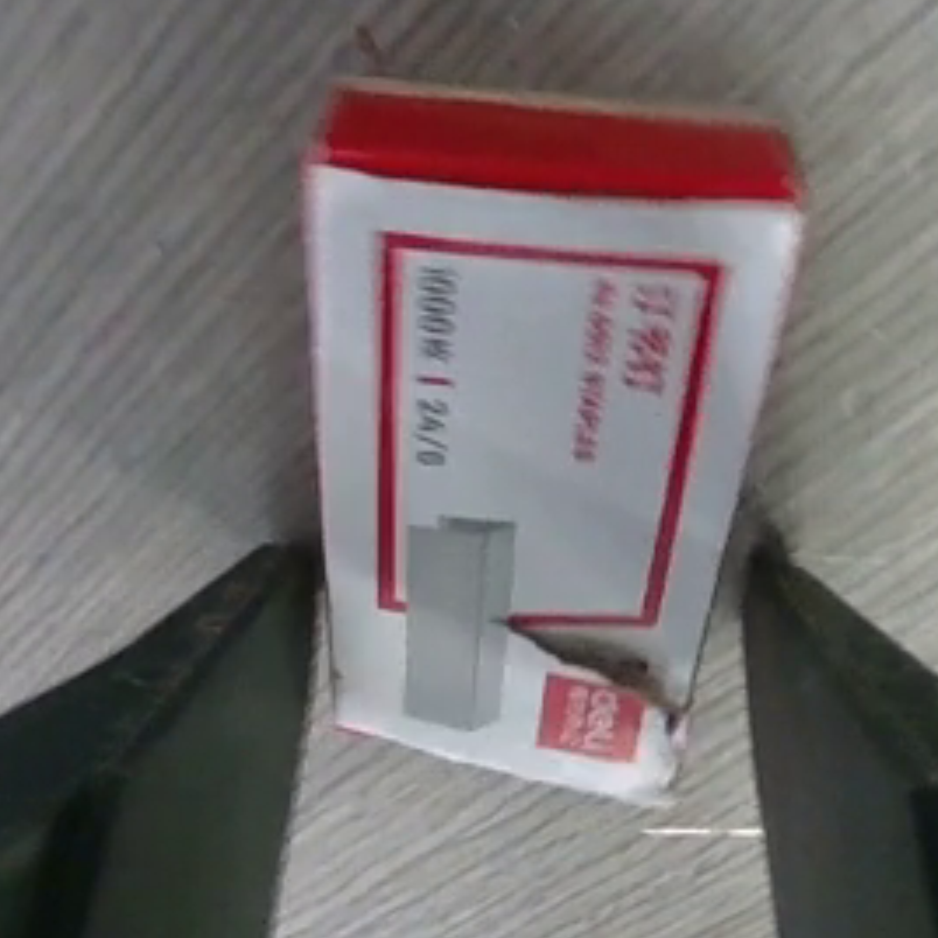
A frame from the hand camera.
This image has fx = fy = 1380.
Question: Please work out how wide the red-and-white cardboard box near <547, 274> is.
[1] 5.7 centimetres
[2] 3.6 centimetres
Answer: [2] 3.6 centimetres

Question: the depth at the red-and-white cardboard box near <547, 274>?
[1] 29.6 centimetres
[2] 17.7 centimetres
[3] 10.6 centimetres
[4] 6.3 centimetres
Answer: [3] 10.6 centimetres

